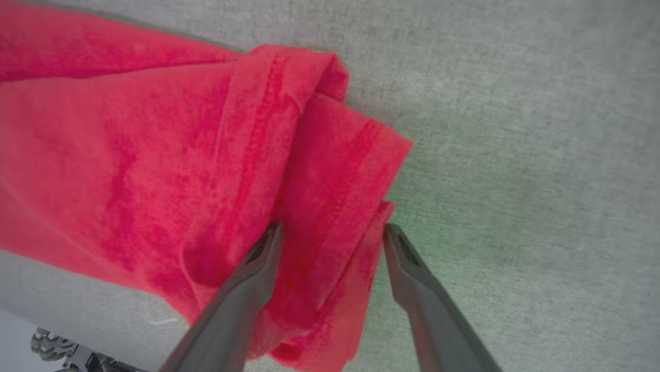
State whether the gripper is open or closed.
The gripper is open, with a gap between its two fingers.

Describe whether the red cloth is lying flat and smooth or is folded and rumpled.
The red cloth is folded and rumpled.

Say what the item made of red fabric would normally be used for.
It looks like a piece of clothing, which is normally worn on the body.

For this image, determine the depth of the surface at (574, 117). I need it in centimeters.
9.9

21 cm: is the garment @ (129, 154) farther than that from the camera?
No

